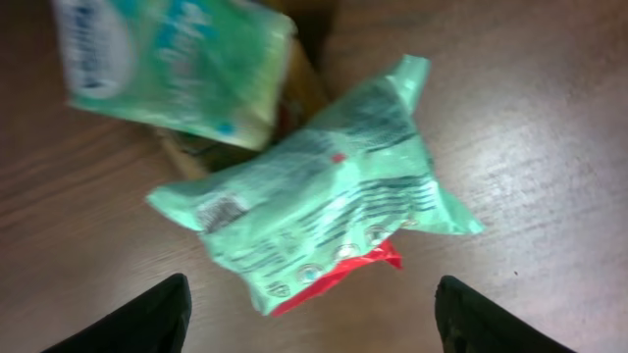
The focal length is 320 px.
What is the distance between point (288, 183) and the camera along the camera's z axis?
0.119 meters

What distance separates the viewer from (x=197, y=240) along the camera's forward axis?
219 millimetres

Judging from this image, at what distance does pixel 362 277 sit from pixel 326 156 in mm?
142

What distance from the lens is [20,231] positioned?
22.2cm

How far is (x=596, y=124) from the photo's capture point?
0.177 metres

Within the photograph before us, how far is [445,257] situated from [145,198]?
205mm

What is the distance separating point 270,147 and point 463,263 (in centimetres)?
16.8

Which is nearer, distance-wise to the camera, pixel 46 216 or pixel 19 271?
pixel 46 216

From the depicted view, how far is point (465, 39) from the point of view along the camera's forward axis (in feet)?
0.528

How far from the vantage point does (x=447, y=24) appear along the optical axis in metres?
0.158

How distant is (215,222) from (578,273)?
9.85 inches

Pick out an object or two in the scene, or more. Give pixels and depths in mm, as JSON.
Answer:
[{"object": "green pouch", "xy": [334, 196], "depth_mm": 117}, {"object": "teal pouch", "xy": [177, 59], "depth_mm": 107}]

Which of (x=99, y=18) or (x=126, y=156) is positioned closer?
(x=99, y=18)

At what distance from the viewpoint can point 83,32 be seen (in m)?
0.103

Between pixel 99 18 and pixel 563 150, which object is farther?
pixel 563 150

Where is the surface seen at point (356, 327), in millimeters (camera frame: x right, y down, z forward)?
(36, 119, 248)

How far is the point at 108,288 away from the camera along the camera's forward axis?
24.1 cm

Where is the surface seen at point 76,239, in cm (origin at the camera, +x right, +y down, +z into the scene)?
(-16.6, 4.6, 22.3)
